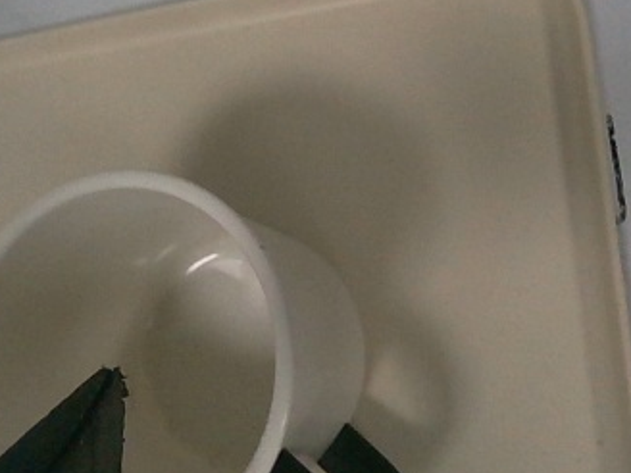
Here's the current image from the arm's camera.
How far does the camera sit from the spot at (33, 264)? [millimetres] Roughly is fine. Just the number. 212
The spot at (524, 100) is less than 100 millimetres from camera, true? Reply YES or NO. NO
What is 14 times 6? 14 times 6 is 84.
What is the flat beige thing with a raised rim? It looks like a tray.
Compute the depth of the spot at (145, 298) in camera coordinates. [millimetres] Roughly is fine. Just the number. 280
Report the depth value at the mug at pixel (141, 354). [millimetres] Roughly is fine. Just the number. 277
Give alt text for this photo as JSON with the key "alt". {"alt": "A white cup on a beige tray, with dark gripper tips at the bottom edge"}
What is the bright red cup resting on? The cup is white, not red; it's on a beige tray.
